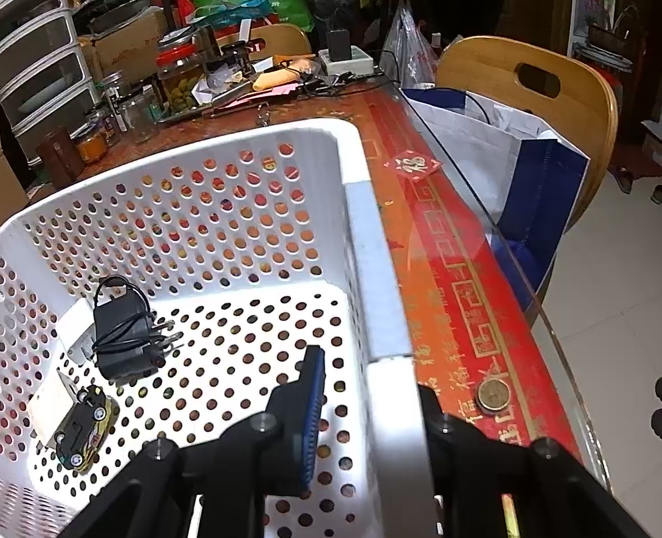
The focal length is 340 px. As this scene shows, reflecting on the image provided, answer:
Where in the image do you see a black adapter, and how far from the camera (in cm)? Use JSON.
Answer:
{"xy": [123, 333], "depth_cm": 20.5}

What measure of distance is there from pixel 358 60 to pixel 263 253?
1.780 ft

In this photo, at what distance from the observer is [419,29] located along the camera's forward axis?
0.68 metres

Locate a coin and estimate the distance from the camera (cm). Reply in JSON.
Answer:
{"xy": [492, 395], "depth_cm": 17.6}

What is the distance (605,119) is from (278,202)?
0.44 meters

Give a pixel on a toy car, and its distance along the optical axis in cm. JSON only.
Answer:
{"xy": [81, 428], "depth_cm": 16.6}

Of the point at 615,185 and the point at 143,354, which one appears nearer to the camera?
the point at 143,354

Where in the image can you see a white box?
(51, 406)

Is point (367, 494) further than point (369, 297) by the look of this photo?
Yes

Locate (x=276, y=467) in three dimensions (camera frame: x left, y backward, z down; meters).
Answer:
(0.013, -0.069, 0.046)

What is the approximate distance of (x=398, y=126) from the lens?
1.418 ft

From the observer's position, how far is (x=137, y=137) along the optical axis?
22.47 inches

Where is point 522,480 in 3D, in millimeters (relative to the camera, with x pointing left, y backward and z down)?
(-45, -60, 51)

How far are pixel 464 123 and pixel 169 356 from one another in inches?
18.48

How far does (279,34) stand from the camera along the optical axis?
87.6 cm

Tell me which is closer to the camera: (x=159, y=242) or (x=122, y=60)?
(x=159, y=242)

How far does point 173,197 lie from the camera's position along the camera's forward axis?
0.20 m

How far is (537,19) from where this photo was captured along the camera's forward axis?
144.0 cm

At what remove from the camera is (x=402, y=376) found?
0.249 feet

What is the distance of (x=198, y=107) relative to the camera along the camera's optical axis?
57.3 cm

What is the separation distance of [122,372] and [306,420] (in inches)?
7.10
